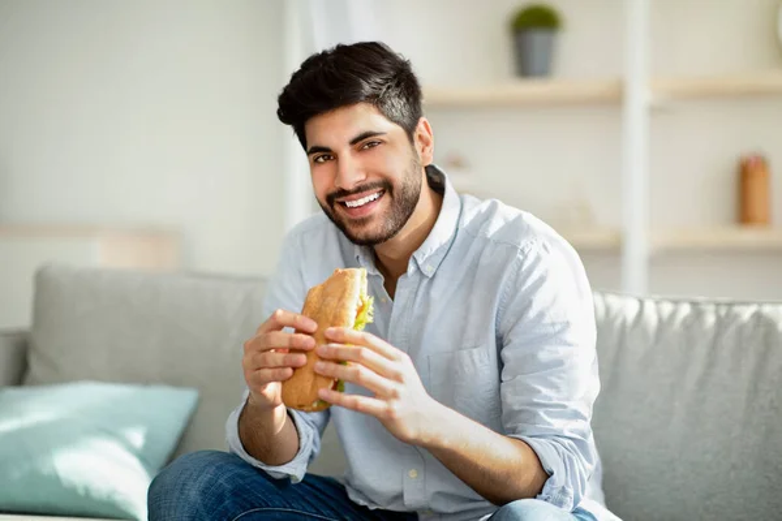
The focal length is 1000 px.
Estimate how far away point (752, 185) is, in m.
3.81
